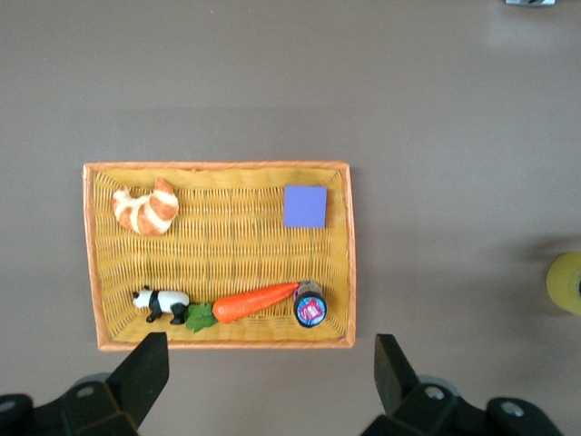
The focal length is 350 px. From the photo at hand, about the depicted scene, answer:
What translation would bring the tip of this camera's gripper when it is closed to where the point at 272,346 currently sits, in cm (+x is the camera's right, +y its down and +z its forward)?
(-2.1, 12.6, 36.7)

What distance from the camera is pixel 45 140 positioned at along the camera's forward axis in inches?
22.41

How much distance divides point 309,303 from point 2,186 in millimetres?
534

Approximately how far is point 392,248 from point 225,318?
11.76 inches

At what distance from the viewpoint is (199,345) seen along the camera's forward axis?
0.53 metres

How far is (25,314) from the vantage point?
0.59 metres

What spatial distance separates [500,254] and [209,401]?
56.4 centimetres

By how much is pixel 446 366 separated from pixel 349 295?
24.7cm

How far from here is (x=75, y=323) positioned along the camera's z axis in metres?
0.59

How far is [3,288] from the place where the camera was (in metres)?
0.58

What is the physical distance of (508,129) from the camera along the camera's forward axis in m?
0.59

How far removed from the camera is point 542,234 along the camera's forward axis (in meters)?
0.60

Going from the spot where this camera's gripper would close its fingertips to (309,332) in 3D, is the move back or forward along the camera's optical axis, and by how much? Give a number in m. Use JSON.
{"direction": "forward", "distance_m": 0.391}

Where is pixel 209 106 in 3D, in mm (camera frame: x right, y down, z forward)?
(-137, -188, 572)

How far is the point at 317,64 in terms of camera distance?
0.57 m

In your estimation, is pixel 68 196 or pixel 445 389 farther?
pixel 68 196

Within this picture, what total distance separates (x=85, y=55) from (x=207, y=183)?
286mm

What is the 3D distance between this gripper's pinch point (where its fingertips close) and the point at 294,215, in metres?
0.36

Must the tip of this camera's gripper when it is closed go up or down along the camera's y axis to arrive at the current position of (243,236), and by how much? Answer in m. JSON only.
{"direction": "up", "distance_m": 0.038}

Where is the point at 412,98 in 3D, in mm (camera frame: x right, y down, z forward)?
(197, -204, 580)

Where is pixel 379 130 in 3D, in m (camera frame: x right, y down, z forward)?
(0.142, -0.152, 0.582)

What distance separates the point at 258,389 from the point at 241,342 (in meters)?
0.13

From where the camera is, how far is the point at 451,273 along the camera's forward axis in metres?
0.60
